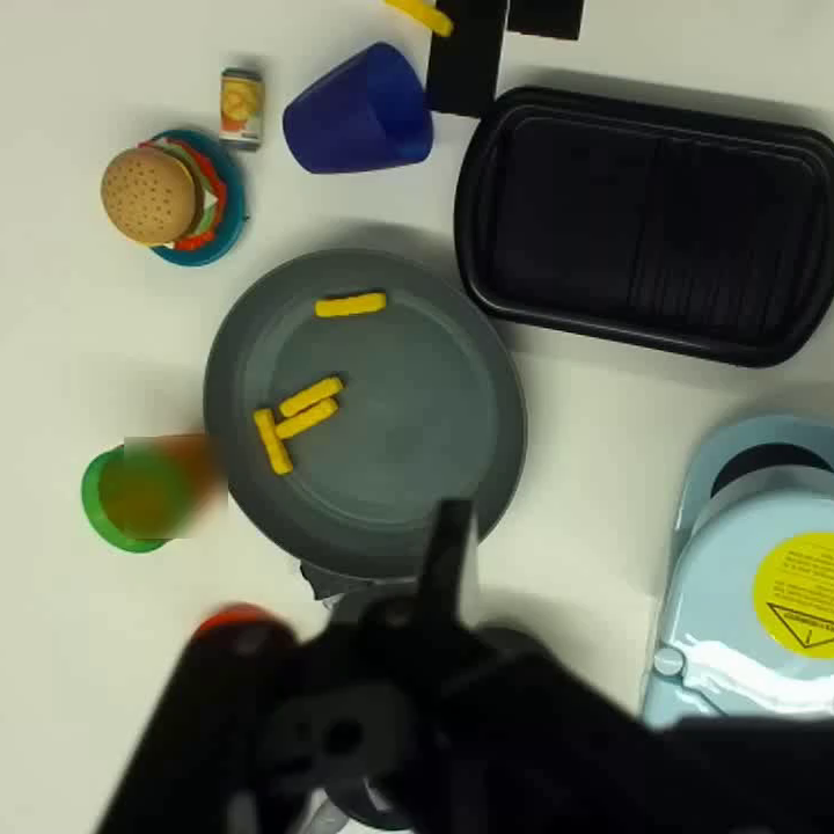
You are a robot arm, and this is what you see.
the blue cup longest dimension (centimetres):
10
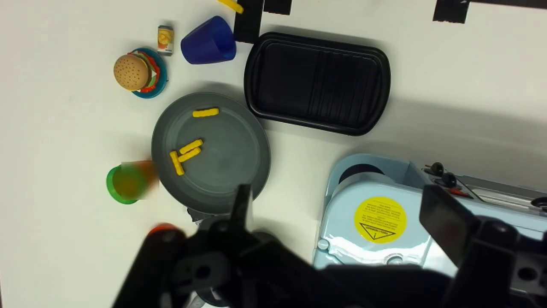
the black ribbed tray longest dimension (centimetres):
26
